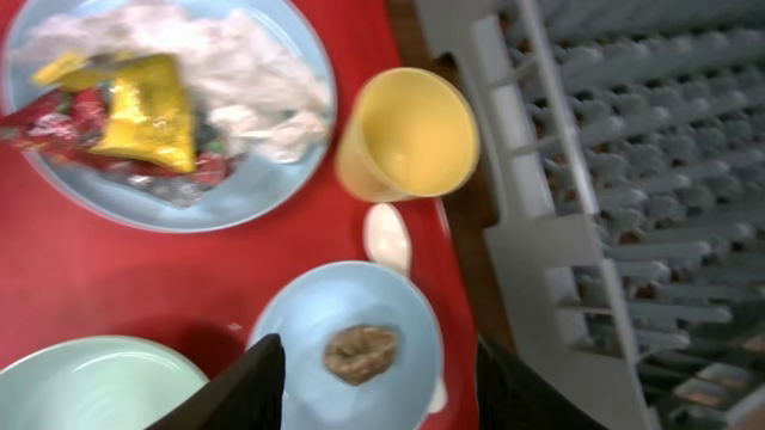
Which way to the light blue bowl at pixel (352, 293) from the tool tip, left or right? left
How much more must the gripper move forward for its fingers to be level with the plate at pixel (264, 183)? around 176 mm
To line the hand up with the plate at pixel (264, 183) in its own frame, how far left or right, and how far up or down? left: 80 mm and down: 24 mm
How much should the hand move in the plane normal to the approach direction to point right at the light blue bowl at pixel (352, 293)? left: 21 mm and down: 98 mm
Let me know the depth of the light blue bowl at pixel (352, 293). around 275 mm
